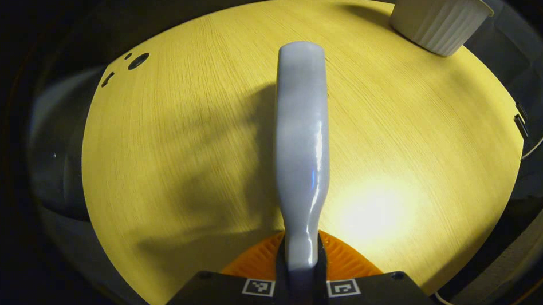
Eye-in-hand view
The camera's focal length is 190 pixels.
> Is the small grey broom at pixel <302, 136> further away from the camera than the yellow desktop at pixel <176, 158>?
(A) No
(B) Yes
(A)
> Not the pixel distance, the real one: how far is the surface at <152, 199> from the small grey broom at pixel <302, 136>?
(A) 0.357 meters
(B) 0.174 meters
(B)
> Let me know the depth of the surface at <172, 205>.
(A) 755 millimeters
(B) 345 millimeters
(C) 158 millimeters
(C)
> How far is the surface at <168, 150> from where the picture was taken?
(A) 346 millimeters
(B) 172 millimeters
(B)
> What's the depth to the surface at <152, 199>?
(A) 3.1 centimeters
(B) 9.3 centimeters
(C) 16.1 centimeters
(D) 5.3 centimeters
(C)
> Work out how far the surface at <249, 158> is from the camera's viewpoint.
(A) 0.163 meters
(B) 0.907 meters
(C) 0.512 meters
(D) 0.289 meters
(A)
